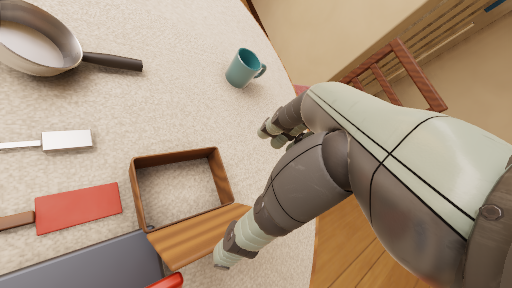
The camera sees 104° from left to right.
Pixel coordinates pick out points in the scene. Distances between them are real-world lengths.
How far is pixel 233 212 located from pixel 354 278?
1.650 m

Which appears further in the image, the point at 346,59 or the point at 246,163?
the point at 346,59

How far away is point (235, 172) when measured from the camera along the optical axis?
39.8cm

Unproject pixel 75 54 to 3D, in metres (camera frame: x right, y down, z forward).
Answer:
(-0.275, -0.136, 0.307)

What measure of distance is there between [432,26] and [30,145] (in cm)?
213.6

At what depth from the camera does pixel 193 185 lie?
0.341 meters

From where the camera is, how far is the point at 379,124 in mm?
76

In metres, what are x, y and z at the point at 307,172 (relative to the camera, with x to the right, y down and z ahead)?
(0.024, 0.013, 0.092)

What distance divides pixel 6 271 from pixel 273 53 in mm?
714

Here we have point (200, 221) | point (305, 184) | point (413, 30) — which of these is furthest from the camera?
point (413, 30)

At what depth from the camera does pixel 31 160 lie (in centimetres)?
24.5

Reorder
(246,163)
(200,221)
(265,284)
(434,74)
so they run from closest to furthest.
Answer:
(200,221) < (265,284) < (246,163) < (434,74)

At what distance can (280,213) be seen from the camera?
0.350 ft

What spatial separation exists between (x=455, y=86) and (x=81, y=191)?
2907mm

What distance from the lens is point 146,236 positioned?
0.825 feet

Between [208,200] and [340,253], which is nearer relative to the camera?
[208,200]

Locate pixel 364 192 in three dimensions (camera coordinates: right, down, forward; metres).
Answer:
(0.039, 0.018, 0.073)

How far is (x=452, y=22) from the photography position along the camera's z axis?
4.919ft

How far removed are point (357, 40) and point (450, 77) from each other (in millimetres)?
1362

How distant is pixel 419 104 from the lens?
88.57 inches

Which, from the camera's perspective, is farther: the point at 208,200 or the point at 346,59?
the point at 346,59

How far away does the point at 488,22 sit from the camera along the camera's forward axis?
5.830 ft

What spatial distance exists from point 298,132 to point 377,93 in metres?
2.840
